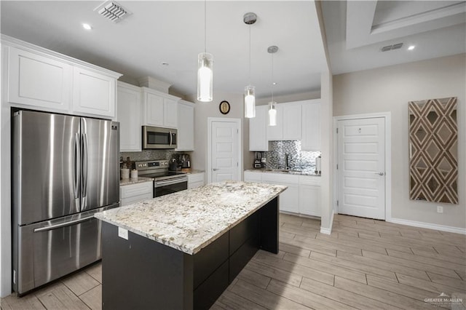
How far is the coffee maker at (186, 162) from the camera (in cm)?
456.6
